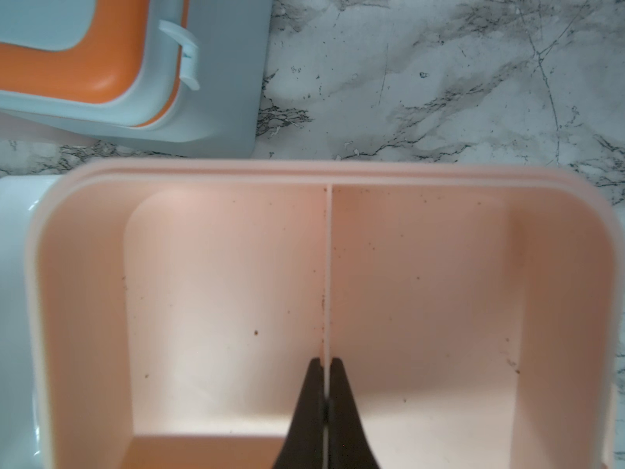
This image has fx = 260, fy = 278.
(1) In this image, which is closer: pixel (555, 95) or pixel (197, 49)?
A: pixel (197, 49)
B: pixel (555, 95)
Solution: A: pixel (197, 49)
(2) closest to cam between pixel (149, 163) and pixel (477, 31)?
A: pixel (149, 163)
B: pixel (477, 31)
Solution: A: pixel (149, 163)
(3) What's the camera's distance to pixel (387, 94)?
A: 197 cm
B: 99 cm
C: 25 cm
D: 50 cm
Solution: C: 25 cm
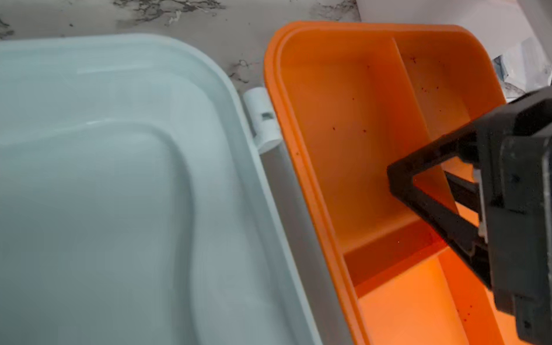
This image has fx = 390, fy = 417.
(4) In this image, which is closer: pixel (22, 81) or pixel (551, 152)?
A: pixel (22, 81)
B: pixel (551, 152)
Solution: B: pixel (551, 152)
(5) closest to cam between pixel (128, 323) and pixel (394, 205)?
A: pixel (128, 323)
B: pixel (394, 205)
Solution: A: pixel (128, 323)
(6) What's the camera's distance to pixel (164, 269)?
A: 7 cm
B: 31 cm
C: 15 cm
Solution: C: 15 cm
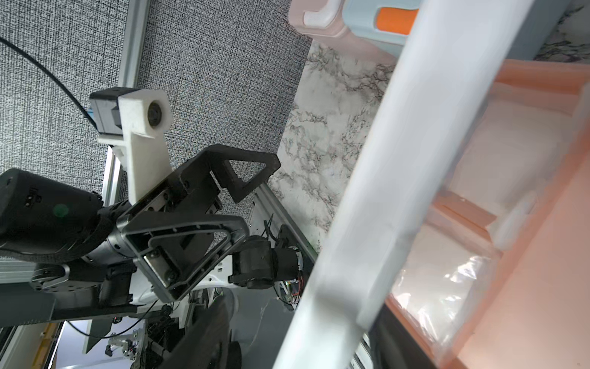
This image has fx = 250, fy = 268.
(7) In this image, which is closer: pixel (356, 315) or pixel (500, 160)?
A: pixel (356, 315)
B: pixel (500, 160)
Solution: A: pixel (356, 315)
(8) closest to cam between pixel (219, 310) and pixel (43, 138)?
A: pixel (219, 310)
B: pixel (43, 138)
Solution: A: pixel (219, 310)
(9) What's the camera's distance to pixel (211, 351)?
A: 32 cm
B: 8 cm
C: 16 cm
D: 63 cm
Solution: B: 8 cm
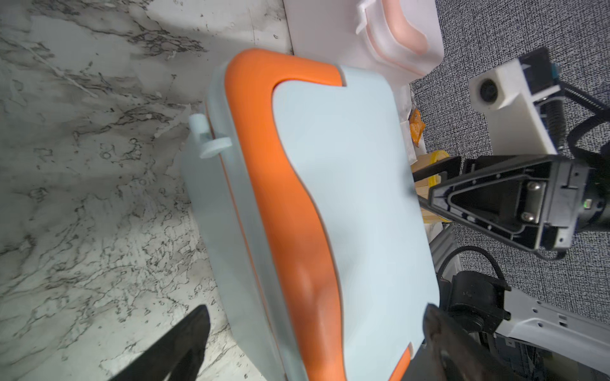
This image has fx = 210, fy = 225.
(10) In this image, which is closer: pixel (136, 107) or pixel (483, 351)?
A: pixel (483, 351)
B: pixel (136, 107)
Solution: A: pixel (483, 351)
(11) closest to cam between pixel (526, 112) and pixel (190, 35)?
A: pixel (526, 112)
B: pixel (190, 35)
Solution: A: pixel (526, 112)
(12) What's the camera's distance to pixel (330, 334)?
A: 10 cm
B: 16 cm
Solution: A: 10 cm
